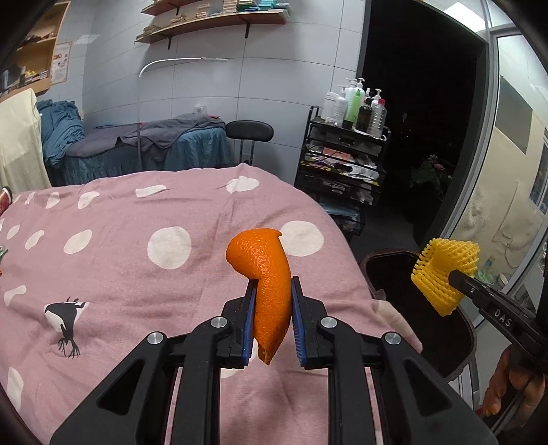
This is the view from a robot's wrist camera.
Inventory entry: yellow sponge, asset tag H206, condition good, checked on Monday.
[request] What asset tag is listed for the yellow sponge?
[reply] H206
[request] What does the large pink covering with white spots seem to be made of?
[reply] Fabric
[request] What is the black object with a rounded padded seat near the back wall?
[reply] A stool
[request] Looking at this photo, what's the depth of the spot at x=393, y=270 in inches?
[reply] 17.0
[request] How far does the camera sit from the pink dotted bedspread at x=136, y=274 in inches?
[reply] 8.9
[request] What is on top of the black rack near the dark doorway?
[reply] Several bottles, some with pump tops, are on top of the black rack.
